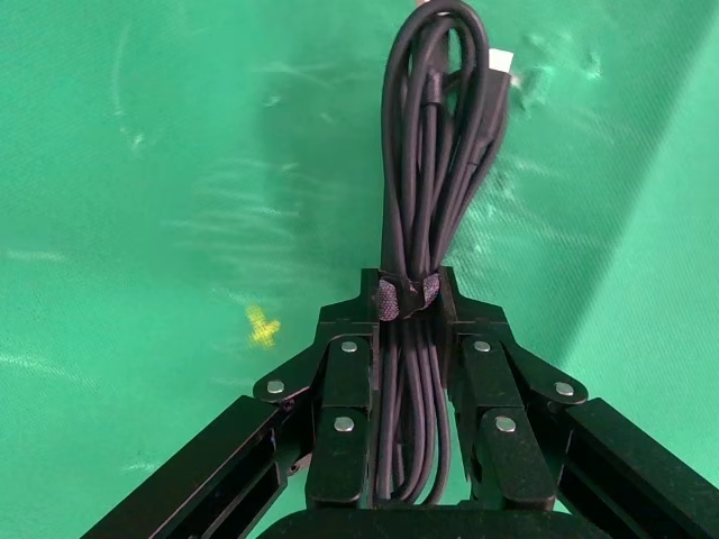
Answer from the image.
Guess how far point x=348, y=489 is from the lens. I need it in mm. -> 81 mm
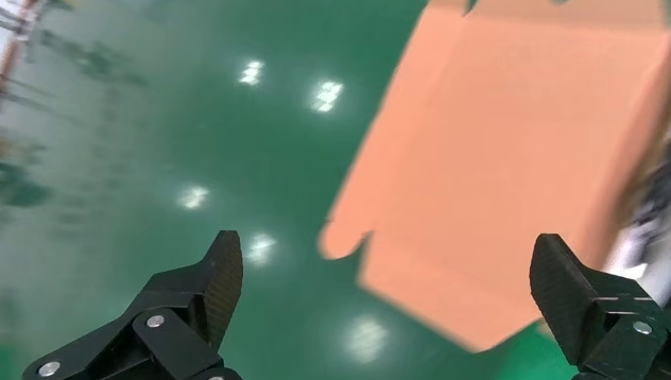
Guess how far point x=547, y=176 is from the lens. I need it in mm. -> 341 mm
